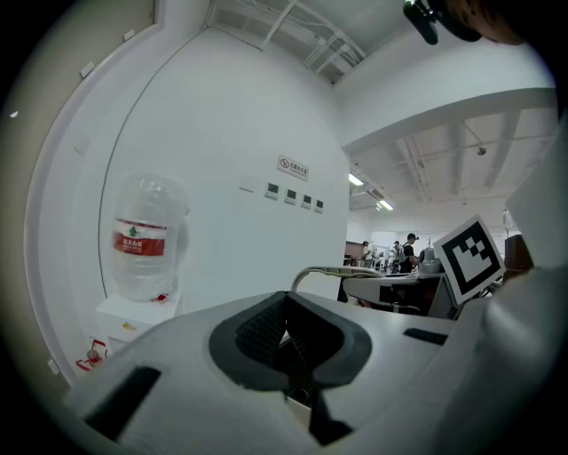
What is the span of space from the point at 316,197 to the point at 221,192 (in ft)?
2.18

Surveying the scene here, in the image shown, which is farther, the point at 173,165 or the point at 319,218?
the point at 319,218

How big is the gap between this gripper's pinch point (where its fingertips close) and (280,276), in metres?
0.77

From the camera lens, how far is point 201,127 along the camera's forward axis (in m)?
0.59

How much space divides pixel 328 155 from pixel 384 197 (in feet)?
12.59

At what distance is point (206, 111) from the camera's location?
23.47 inches

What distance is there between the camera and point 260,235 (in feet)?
2.52

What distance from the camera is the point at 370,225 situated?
5.05 metres

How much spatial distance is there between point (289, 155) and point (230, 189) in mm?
492

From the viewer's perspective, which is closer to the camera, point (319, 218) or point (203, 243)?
point (203, 243)

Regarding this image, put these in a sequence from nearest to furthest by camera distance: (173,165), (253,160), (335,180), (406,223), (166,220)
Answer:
(166,220) → (173,165) → (253,160) → (335,180) → (406,223)

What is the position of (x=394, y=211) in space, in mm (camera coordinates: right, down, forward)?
(4502, -634, 4475)

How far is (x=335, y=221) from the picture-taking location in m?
1.09

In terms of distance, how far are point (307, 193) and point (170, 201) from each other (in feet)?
2.67

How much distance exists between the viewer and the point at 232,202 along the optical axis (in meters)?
0.69

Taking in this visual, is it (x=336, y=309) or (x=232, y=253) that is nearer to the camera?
(x=336, y=309)

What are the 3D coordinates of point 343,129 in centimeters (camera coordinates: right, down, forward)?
(66.2, -105.7, 119.2)

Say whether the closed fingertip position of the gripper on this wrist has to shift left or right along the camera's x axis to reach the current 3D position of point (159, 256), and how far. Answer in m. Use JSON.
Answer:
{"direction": "left", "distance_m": 0.428}

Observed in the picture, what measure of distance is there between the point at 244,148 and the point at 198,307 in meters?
0.93

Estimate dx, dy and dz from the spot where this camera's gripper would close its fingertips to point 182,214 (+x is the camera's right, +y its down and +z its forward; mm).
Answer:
(-379, -99, 319)

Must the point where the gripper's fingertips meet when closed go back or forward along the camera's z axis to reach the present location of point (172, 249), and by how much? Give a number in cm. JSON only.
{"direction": "forward", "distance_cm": 31.5}

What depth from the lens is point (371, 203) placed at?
13.994ft

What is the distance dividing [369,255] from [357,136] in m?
4.64

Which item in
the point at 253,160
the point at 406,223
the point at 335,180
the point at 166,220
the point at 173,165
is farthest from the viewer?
the point at 406,223

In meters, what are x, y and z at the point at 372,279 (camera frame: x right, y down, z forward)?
(0.103, 0.061, 0.132)

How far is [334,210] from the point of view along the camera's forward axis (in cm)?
108.6

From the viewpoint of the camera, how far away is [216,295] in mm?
636
